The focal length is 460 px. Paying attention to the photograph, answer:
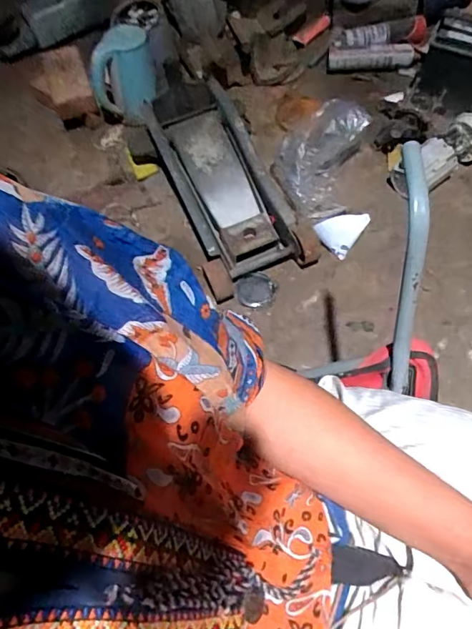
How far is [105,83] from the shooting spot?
126.4 cm

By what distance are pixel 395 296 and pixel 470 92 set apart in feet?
1.89

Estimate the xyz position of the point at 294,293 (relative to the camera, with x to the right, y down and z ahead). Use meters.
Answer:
(0.132, -0.048, 1.040)

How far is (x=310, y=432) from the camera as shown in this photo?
15.03 inches

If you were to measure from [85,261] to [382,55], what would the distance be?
4.458ft

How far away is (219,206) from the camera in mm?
1058

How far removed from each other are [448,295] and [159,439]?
0.92m

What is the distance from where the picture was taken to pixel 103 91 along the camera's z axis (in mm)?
1259

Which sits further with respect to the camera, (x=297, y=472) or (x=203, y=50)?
(x=203, y=50)

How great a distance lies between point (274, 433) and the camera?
1.263 ft

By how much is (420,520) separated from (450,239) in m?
0.88

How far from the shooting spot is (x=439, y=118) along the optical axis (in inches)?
45.46

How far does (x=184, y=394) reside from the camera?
0.995ft

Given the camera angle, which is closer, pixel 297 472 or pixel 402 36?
pixel 297 472

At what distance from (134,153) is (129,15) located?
440mm

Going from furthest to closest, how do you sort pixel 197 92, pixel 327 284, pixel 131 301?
pixel 197 92, pixel 327 284, pixel 131 301

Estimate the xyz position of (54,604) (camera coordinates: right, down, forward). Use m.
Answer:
(-0.085, 0.136, 0.214)

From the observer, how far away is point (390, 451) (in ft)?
1.22

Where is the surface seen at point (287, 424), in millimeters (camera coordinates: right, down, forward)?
(44, 93, 385)

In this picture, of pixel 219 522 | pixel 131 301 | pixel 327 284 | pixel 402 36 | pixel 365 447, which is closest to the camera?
pixel 131 301

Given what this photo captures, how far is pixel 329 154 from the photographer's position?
3.788 ft

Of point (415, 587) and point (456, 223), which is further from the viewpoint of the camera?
point (456, 223)

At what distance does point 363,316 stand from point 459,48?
69.8cm
